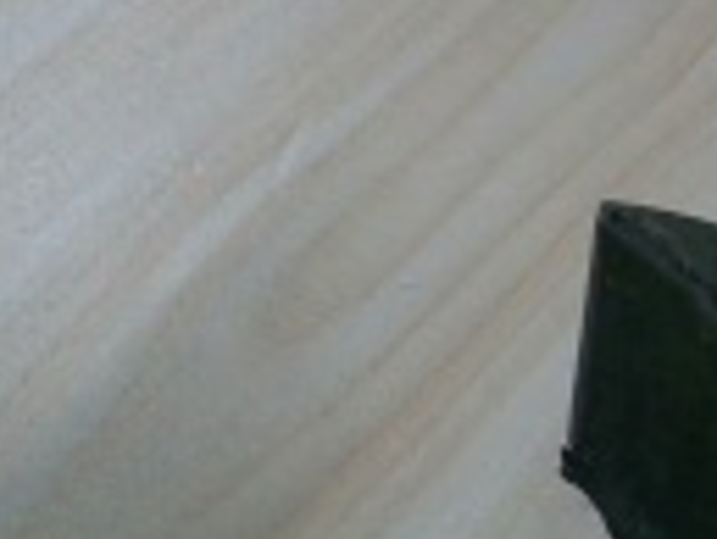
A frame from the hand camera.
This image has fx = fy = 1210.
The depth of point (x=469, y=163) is 159 mm.
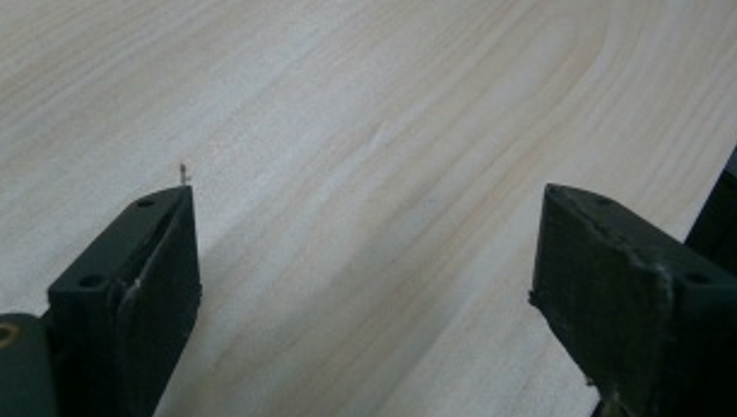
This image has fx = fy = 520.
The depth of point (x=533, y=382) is 124 mm.
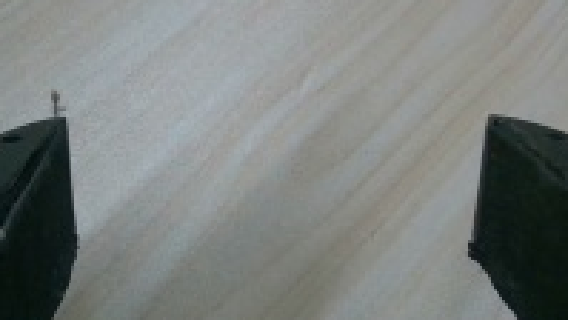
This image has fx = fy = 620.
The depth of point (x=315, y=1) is 156 mm.
